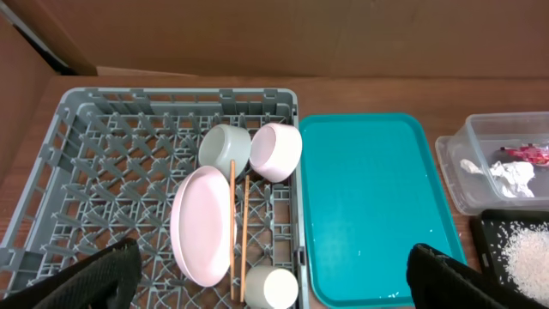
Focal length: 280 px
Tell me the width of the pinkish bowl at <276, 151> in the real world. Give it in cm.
9.7 centimeters
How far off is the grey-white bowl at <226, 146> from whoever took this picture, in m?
0.500 meters
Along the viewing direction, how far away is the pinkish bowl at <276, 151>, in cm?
49.7 centimeters
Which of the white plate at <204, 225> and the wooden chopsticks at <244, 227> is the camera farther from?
The wooden chopsticks
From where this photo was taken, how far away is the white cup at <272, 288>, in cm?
40.9 centimeters
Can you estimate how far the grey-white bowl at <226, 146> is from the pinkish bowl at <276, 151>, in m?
0.091 meters
